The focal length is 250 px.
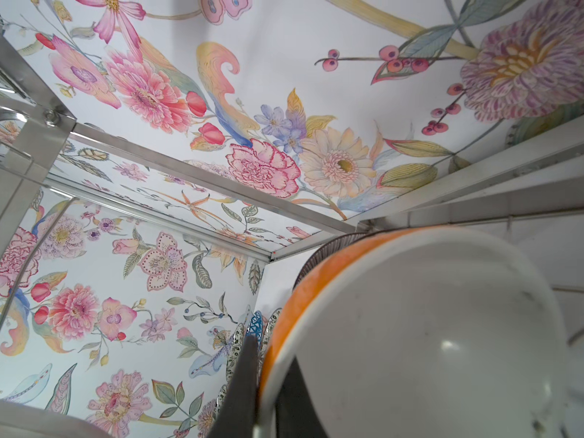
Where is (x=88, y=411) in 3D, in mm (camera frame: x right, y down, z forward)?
(-516, 456, 583)

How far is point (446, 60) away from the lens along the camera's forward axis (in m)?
0.198

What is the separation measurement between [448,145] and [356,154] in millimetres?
92

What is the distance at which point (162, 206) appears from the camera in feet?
2.204

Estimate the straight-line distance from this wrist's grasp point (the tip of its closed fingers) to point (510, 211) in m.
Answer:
0.162

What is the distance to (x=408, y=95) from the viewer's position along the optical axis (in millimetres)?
229

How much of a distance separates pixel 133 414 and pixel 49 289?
1.257 feet

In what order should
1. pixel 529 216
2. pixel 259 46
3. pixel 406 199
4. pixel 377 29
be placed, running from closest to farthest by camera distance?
pixel 529 216 → pixel 377 29 → pixel 259 46 → pixel 406 199

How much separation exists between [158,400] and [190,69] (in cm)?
77.7

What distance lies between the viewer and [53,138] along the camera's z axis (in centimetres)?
16.4

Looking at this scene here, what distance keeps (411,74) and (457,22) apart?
1.60 inches

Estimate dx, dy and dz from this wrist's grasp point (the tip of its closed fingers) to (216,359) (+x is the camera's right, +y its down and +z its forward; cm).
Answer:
(-21.6, 34.6, 63.3)

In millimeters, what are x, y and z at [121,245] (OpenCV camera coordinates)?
(-513, 74, 683)

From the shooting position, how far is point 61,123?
16.8 cm

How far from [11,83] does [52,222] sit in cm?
68.5

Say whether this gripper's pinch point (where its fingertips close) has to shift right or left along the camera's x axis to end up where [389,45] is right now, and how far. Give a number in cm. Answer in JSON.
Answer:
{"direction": "right", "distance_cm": 8.8}

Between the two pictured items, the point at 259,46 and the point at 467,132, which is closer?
the point at 259,46

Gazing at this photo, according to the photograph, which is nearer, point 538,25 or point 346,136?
point 538,25

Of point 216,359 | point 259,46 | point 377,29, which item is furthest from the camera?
point 216,359

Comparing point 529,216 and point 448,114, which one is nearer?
point 529,216

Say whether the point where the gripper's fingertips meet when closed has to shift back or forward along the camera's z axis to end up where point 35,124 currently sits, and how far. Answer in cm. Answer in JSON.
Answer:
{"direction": "forward", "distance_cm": 6.3}

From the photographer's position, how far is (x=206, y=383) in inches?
27.73

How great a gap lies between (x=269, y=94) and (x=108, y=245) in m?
0.691

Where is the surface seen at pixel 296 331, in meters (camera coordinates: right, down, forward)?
(0.001, 0.028, 0.068)

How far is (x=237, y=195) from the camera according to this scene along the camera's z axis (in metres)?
0.220

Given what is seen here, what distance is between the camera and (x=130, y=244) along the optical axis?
0.694 metres

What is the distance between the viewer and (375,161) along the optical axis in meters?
0.311
